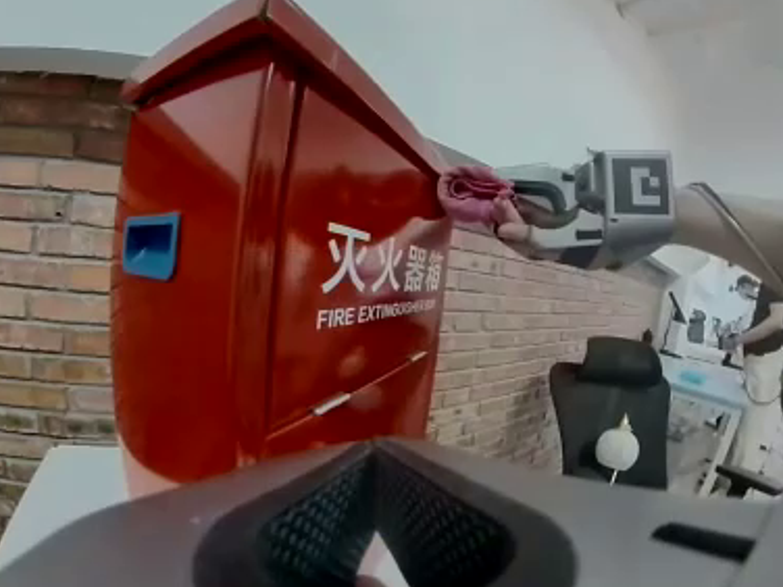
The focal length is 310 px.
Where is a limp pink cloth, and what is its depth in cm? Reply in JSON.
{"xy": [467, 188], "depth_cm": 29.8}
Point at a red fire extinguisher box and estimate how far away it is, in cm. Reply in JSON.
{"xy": [282, 254], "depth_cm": 15.3}
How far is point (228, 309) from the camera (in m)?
0.135
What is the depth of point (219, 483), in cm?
7.7
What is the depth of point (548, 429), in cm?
128.6
